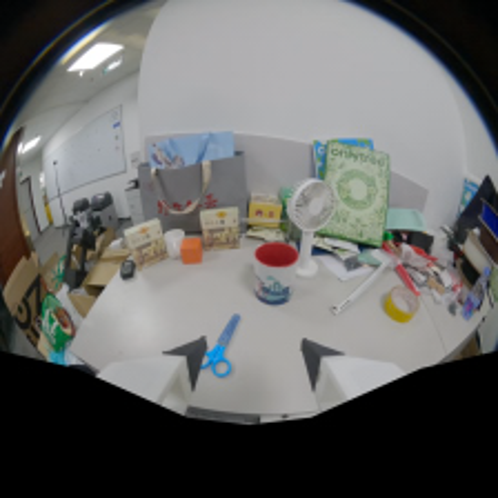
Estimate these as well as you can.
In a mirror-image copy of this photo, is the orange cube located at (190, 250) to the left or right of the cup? right
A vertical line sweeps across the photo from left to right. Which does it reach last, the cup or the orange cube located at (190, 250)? the cup
